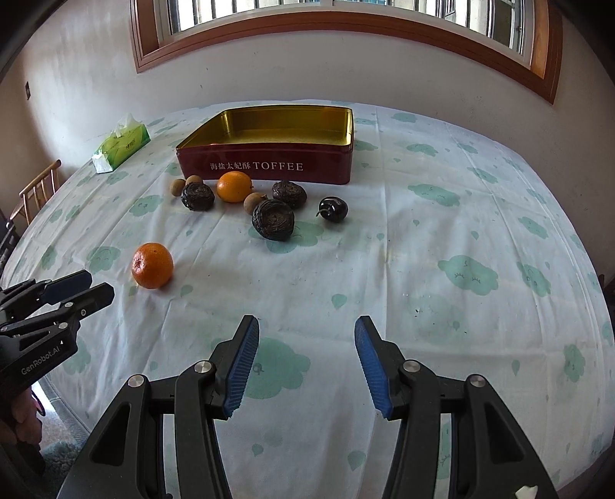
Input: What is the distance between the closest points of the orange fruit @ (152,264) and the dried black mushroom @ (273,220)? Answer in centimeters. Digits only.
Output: 7.8
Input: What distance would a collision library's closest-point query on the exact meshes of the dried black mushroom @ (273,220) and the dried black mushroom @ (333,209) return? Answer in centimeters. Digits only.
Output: 2.6
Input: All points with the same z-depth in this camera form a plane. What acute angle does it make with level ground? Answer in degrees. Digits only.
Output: 40
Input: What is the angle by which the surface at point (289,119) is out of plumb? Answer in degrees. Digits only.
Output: 3
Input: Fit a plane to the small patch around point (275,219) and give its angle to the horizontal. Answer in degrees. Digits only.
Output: 24
